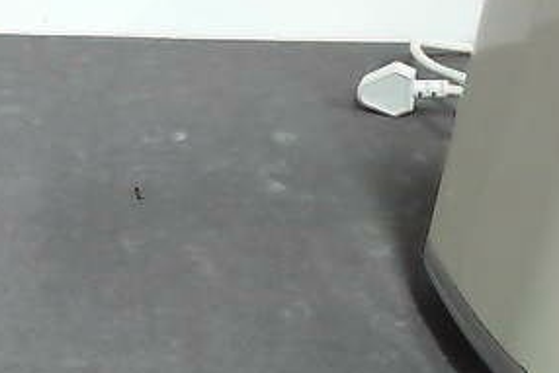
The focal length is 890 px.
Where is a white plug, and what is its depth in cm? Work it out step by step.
Pixel: (389, 90)
Edge pixels: (398, 61), (414, 107)
Size in the image = √((414 - 398)² + (107 - 61)²) = 49 px
Actual size ≈ 3.2 cm
Distance = focal length · actual size / size in the image = 890 · 3.2 / 49 = 58.1 cm
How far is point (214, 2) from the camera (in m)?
0.71
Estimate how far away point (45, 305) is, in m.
0.38
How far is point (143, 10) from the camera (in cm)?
70.9
